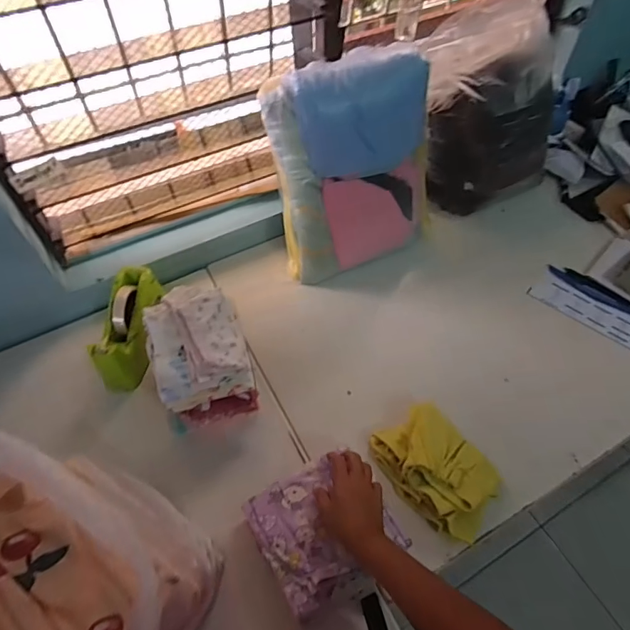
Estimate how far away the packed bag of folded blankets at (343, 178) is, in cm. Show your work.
Opposite edges: (350, 50), (349, 269)
True size ≈ 39.8 cm
Apparent size = sqrt((350 - 349)^2 + (269 - 50)^2) = 219 px
Focal length ≈ 440 px
Distance = focal length * true size / apparent size = 440 * 39.8 / 219 = 80.0 cm
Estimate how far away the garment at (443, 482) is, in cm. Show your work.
Opposite edges: (372, 433), (475, 538)
True size ≈ 22.1 cm
Apparent size = sqrt((475 - 372)^2 + (538 - 433)^2) = 147 px
Distance = focal length * true size / apparent size = 440 * 22.1 / 147 = 66.1 cm
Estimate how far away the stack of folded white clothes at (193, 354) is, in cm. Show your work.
Opposite edges: (181, 285), (215, 419)
True size ≈ 22.1 cm
Apparent size = sqrt((215 - 181)^2 + (419 - 285)^2) = 138 px
Distance = focal length * true size / apparent size = 440 * 22.1 / 138 = 70.5 cm
